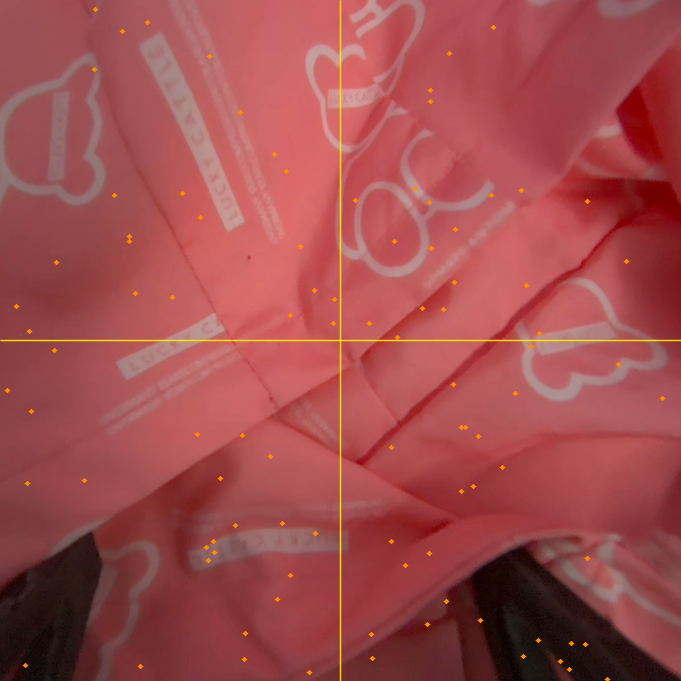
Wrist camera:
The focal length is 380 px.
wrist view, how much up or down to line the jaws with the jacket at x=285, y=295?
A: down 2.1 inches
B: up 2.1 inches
B
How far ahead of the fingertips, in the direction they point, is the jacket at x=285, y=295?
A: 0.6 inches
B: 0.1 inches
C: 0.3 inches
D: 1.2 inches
D
